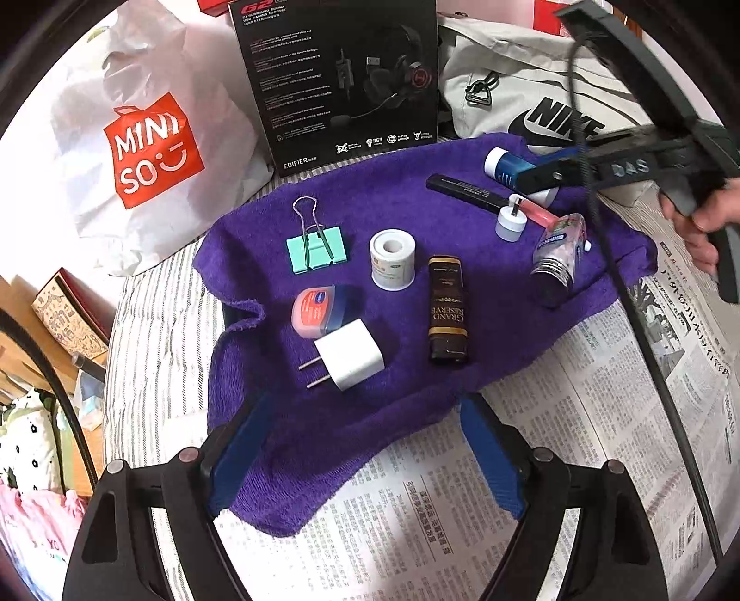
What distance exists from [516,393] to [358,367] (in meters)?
0.098

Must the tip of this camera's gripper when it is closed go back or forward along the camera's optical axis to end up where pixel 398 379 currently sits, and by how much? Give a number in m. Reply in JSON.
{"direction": "forward", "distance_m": 0.029}

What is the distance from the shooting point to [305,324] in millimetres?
165

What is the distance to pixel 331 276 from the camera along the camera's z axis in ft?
0.673

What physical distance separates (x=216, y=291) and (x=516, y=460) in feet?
0.601

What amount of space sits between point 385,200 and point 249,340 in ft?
0.576

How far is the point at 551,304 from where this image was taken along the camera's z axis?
0.165 metres

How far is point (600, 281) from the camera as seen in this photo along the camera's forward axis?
0.457 feet

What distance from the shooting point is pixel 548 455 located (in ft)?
0.217

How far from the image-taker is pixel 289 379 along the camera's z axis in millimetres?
163

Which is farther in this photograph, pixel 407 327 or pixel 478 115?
pixel 478 115

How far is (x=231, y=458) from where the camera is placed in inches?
2.88

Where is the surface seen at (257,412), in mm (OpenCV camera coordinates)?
(-39, 33, 94)

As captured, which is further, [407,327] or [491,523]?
[407,327]

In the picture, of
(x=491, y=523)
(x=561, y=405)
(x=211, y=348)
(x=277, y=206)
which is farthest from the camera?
(x=277, y=206)

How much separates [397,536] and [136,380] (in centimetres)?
23.5

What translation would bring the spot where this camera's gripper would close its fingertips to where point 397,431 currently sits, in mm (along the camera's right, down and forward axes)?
(15, 16, -8)

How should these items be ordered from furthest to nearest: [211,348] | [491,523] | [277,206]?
[277,206], [211,348], [491,523]

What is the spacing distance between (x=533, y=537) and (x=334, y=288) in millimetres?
162

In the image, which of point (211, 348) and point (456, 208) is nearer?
point (211, 348)

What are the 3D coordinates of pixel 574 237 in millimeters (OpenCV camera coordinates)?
(150, -60, 156)

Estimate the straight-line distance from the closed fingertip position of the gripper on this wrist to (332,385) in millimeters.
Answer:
37

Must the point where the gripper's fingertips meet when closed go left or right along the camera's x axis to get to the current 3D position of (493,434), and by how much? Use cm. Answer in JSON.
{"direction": "right", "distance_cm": 4.1}

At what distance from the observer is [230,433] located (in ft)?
0.260

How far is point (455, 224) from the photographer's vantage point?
221 millimetres

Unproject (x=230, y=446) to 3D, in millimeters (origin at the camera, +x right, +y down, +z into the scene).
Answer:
(-42, 39, 74)

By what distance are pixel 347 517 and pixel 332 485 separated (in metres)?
0.020
